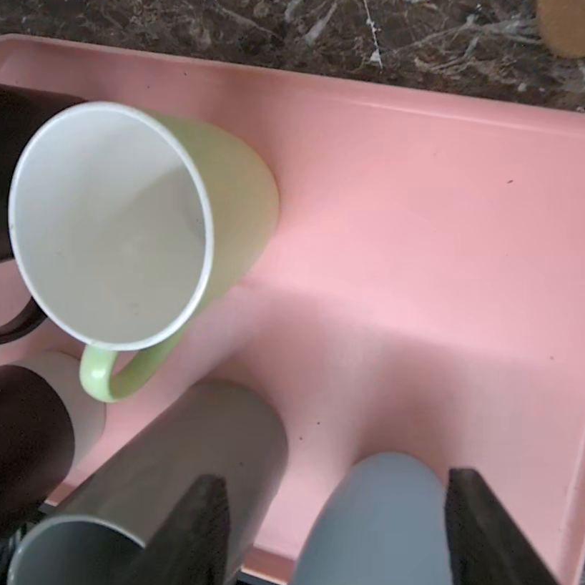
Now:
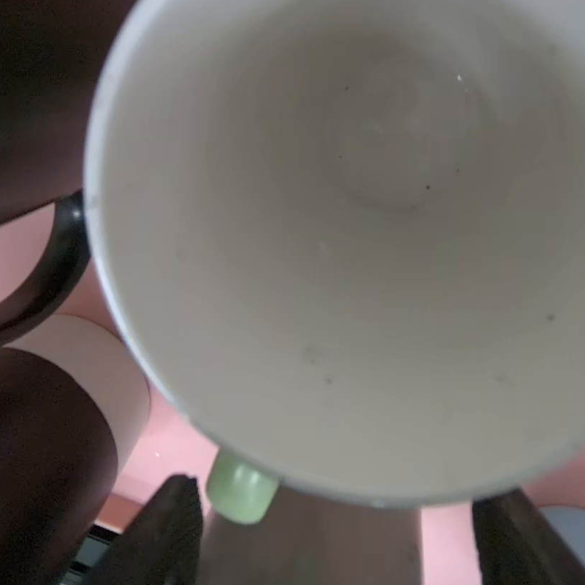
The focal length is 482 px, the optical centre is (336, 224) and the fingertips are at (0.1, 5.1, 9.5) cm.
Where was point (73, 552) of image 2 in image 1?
[39, 500]
